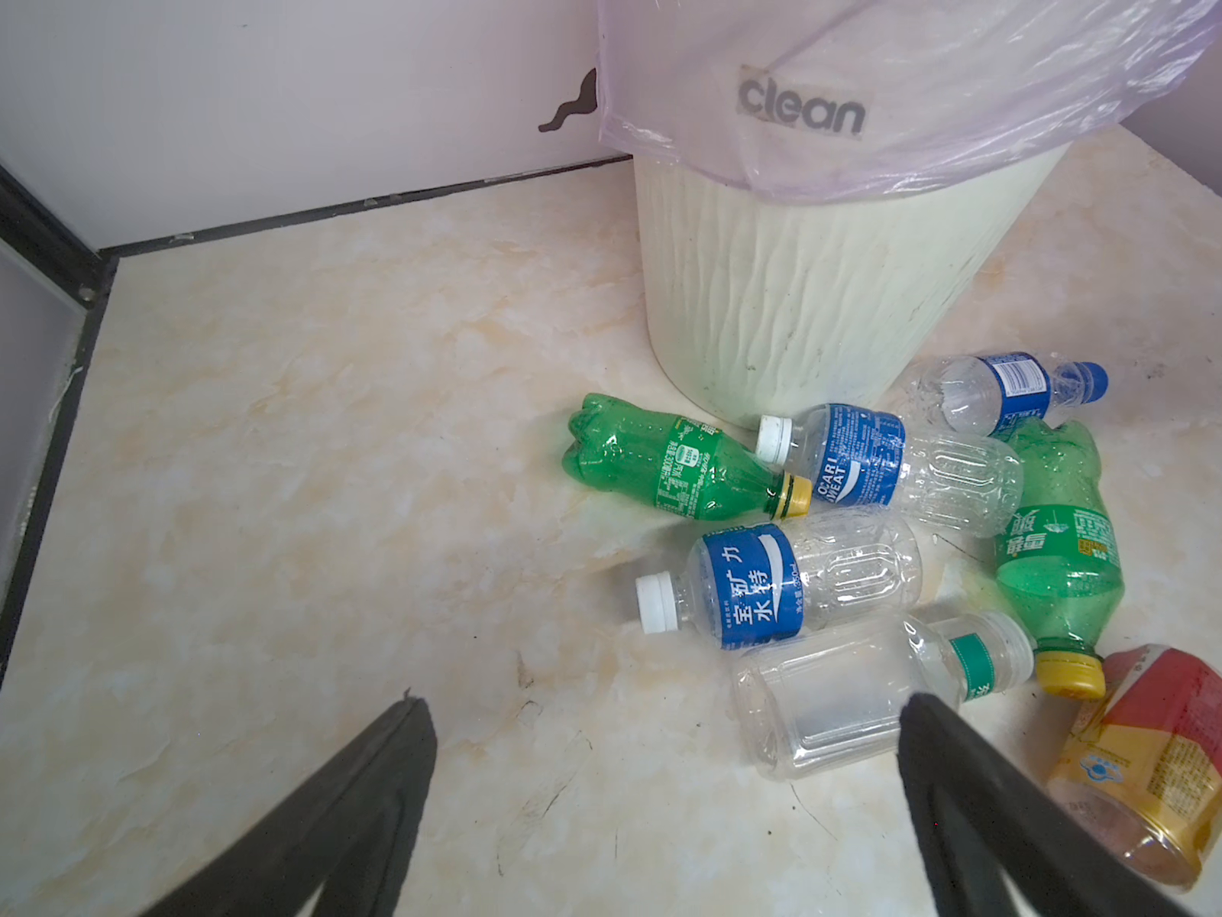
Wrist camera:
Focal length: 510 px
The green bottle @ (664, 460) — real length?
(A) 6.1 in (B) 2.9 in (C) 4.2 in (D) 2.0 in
(A) 6.1 in
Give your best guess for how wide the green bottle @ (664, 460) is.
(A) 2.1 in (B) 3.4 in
(A) 2.1 in
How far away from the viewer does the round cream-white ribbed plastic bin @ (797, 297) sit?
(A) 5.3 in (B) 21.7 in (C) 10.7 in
(C) 10.7 in
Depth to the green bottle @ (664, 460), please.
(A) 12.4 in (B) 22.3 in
(A) 12.4 in
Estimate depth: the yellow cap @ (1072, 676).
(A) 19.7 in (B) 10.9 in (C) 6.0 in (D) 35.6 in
(B) 10.9 in
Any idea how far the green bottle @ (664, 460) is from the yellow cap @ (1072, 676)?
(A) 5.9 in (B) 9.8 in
(B) 9.8 in
